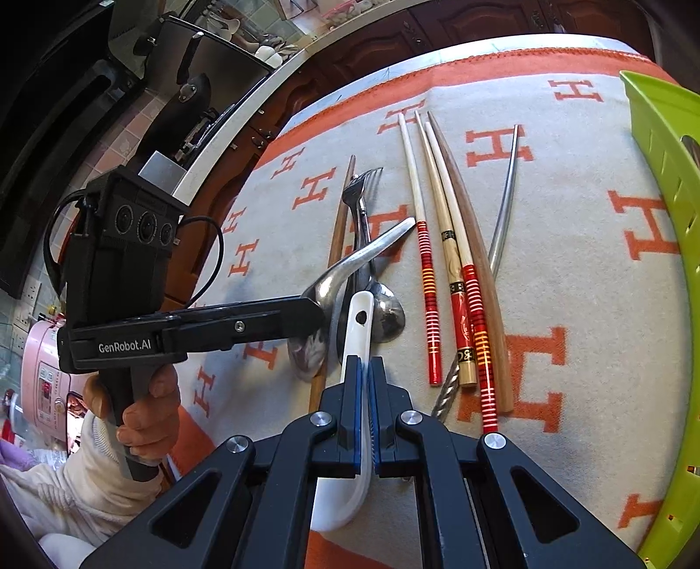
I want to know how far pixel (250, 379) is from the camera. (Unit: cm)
Roughly 17.7 cm.
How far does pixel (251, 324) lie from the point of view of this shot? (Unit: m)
Roughly 0.112 m.
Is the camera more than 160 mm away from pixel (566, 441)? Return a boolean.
False
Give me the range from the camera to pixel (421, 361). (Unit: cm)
Roughly 11.6 cm.
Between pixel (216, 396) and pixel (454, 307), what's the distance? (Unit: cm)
Roughly 20.4 cm.
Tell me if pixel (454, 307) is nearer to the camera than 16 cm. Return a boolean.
True
